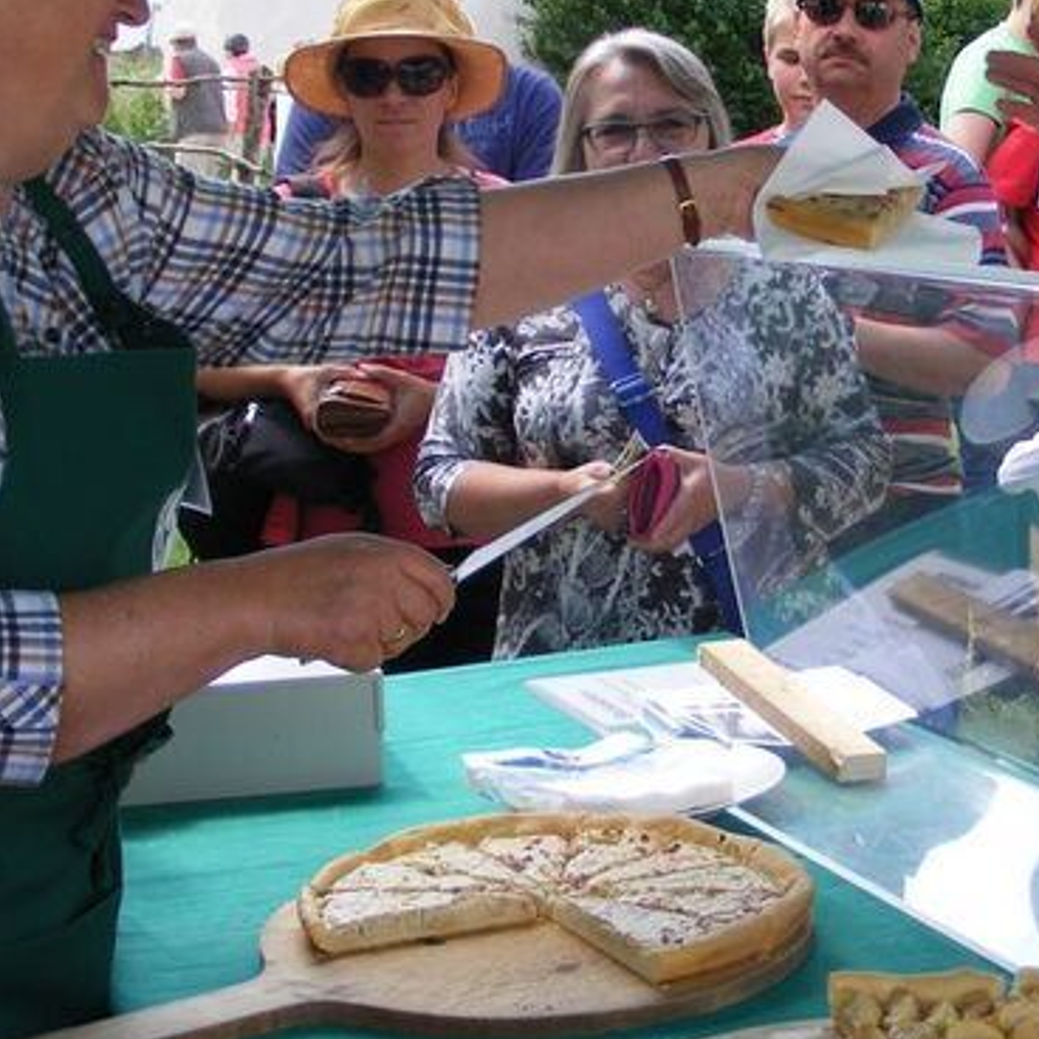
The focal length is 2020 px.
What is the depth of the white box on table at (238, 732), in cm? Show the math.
Opposite edges: (127, 786), (383, 767)
Actual size ≈ 27.9 cm
Size in pixels = √((383 − 127)² + (786 − 767)²) = 257 px
Distance from the camera = focal length × actual size / size in pixels = 2020 × 27.9 / 257 = 219.3 cm
